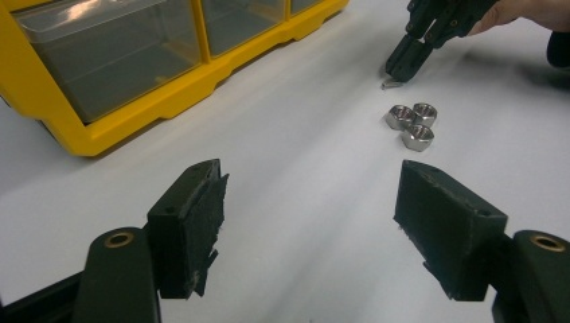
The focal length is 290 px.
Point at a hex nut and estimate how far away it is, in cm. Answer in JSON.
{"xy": [418, 136], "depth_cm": 24.3}
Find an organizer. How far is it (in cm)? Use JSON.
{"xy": [113, 62], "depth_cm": 20.8}
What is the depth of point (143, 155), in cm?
23.3
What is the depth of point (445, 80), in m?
0.316
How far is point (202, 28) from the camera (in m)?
0.250
